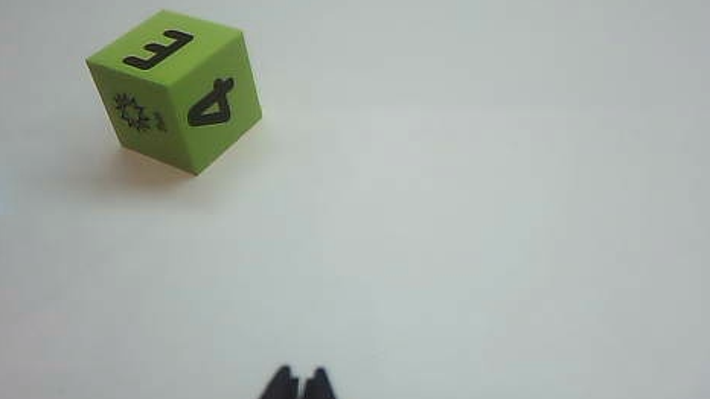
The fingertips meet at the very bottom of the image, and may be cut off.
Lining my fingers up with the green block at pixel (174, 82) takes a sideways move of 7.6 cm left.
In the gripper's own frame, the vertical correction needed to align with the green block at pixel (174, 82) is 5.4 cm down.
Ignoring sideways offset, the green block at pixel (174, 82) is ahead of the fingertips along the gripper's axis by 19.3 cm.
